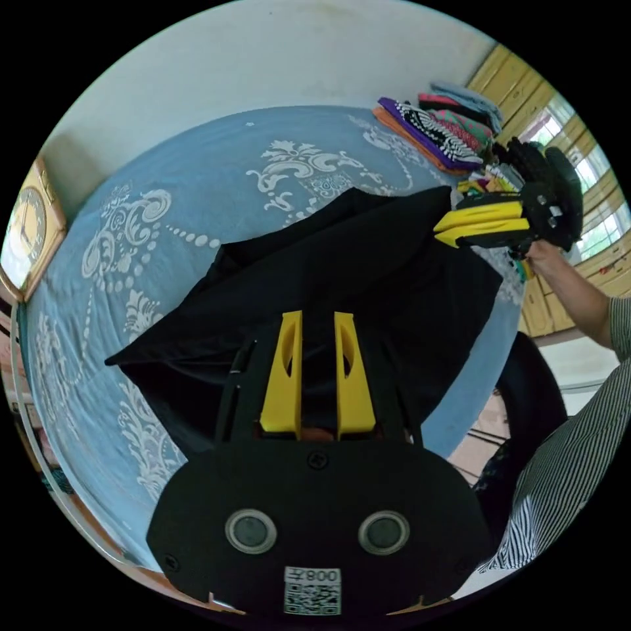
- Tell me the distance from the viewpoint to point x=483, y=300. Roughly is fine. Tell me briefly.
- Estimated at 14 in.
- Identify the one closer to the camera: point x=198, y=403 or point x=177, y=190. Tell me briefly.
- Looks like point x=198, y=403.
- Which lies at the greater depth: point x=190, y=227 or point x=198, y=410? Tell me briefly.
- Farther: point x=190, y=227
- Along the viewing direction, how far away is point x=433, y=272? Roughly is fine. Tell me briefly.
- 14 in, roughly.
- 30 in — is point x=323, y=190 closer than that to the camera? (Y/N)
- Y
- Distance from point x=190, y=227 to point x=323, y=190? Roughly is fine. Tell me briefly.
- Approximately 12 in.
